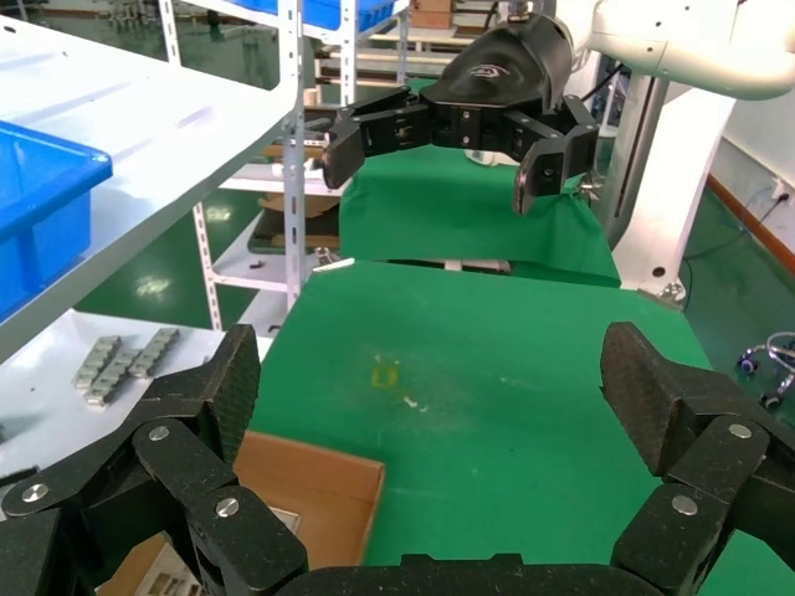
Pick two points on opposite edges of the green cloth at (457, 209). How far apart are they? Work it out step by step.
Actual size ~ 64.4 cm
Edge pixels: (343, 197), (597, 224)
Size in the image = sqrt((597 - 343)**2 + (224 - 197)**2) = 255 px
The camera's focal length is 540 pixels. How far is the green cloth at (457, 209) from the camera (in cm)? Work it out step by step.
Depth = focal length * actual size / size in the image = 540 * 64.4 / 255 = 136.4 cm
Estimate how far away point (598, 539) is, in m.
0.51
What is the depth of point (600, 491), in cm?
56.3
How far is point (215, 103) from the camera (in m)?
0.67
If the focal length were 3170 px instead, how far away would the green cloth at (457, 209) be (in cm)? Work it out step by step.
Depth = focal length * actual size / size in the image = 3170 * 64.4 / 255 = 800.6 cm
